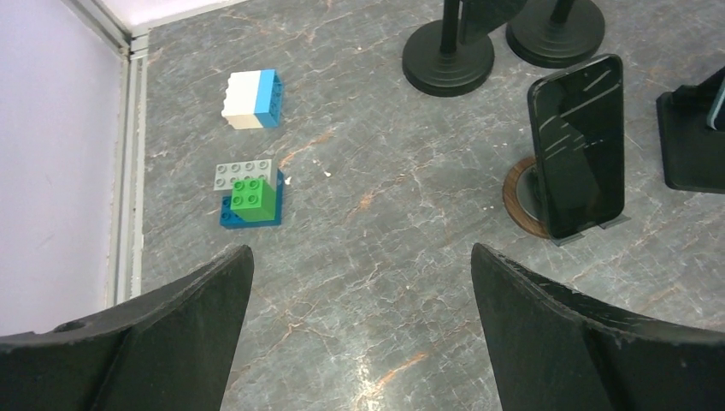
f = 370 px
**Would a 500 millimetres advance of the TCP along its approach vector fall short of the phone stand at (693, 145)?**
No.

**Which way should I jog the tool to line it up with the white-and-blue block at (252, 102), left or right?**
Left.

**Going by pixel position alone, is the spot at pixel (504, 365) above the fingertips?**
No.

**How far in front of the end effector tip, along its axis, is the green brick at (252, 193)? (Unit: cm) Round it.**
17 centimetres.

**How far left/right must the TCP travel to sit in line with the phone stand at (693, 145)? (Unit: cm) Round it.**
34 centimetres to the right.

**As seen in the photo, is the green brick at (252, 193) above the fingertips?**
Yes.

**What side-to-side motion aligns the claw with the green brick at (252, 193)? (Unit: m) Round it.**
0.11 metres to the left.

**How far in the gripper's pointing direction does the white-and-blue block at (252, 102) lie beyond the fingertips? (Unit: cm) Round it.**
30 centimetres.

